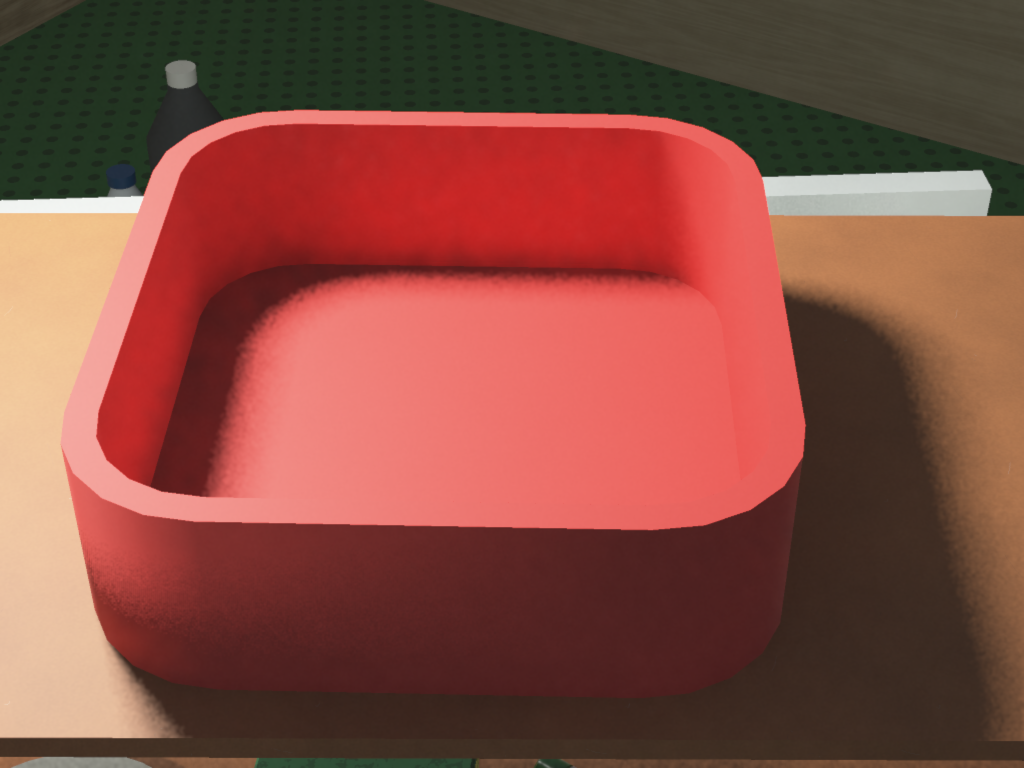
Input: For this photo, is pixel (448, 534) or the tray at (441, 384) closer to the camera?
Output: pixel (448, 534)
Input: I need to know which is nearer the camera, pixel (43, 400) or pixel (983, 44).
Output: pixel (43, 400)
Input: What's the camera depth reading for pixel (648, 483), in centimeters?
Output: 41.0
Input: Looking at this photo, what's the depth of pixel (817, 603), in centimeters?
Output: 38.3
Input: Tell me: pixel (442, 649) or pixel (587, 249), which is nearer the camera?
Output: pixel (442, 649)
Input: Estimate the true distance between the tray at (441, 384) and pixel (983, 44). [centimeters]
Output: 303.8
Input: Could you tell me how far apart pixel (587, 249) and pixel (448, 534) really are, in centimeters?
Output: 16.3
